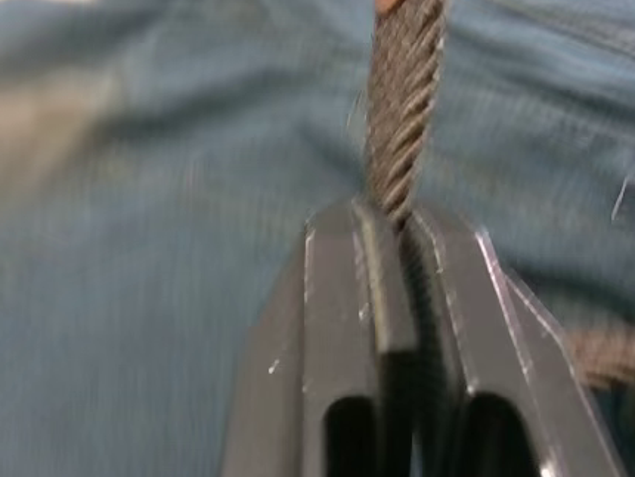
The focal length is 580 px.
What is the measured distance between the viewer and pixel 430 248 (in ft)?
0.236

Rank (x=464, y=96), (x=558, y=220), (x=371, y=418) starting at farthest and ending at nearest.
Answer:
(x=464, y=96), (x=558, y=220), (x=371, y=418)

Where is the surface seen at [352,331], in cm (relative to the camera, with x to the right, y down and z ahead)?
(0.4, 1.0, 6.2)

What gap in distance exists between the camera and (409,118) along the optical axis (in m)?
0.087

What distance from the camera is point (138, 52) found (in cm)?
31.0

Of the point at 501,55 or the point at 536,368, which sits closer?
the point at 536,368

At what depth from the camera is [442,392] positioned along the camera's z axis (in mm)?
61

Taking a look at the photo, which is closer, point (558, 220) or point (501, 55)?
point (558, 220)

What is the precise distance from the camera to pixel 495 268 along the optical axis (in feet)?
0.228

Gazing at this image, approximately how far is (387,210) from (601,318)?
10.6 centimetres

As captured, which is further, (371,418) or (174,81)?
(174,81)

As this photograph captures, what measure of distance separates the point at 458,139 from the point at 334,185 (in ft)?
0.166

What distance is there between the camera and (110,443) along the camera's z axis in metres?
0.175

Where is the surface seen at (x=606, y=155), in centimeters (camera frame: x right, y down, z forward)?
(10.1, -2.9, 19.6)

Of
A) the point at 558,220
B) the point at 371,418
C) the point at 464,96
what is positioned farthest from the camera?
the point at 464,96

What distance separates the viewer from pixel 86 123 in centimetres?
28.9

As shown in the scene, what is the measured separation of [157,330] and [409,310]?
15.1cm

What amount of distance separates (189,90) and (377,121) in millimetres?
206

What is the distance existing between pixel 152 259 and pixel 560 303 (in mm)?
146

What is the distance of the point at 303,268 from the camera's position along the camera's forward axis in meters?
0.070

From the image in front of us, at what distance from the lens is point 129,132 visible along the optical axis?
0.902 feet

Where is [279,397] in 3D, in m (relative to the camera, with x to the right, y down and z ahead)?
(-0.004, 0.016, 0.060)

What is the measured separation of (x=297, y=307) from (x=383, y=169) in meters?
0.031
